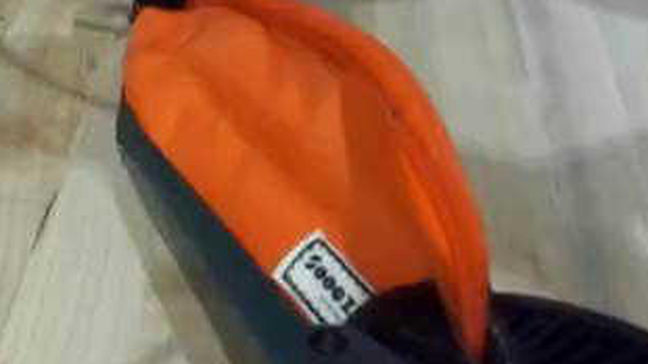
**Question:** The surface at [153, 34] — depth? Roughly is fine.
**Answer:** 0.31 meters

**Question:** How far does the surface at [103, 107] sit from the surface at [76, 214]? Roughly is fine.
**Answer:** 0.06 meters

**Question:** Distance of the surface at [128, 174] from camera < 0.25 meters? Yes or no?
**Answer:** no

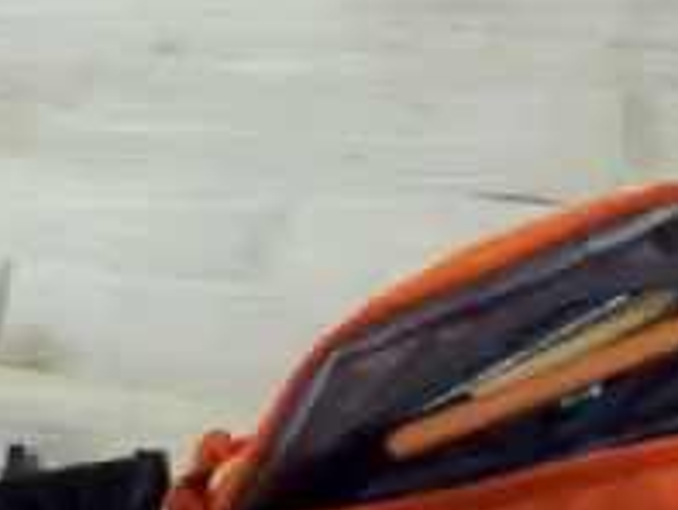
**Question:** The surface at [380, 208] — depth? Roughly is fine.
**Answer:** 0.49 meters

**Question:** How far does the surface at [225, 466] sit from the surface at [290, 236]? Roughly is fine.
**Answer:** 0.15 meters

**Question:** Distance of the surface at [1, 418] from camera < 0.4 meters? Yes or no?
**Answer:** no

